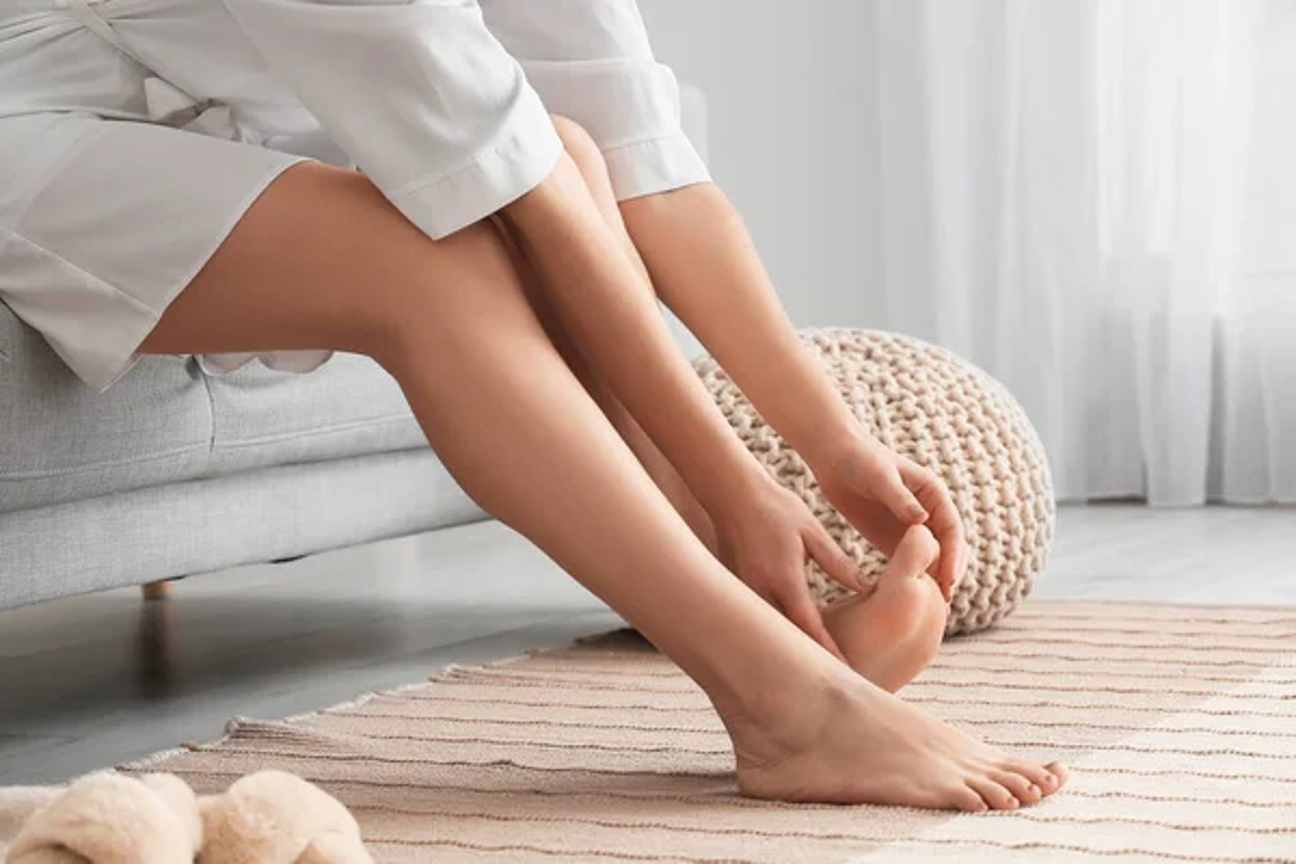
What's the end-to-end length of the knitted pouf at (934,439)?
1.5 feet
